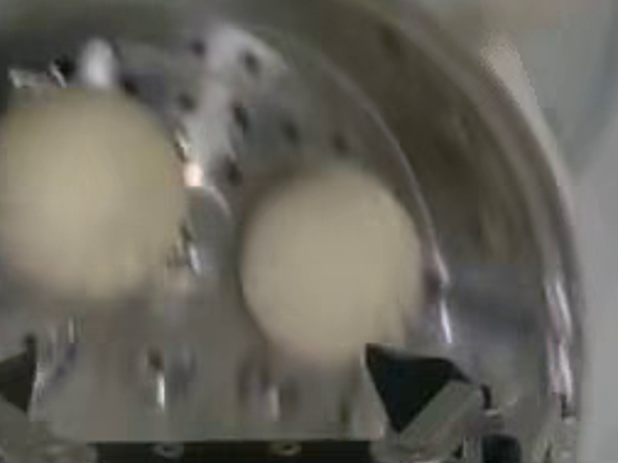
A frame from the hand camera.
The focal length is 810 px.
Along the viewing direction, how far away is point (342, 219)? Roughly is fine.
The camera is 0.31 m from point (342, 219).
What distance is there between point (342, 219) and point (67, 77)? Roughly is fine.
0.11 m
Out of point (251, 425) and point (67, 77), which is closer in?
Point (67, 77).
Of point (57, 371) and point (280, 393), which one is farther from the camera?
The more distant is point (280, 393).
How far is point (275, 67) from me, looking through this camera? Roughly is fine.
Roughly 0.33 m from the viewpoint.
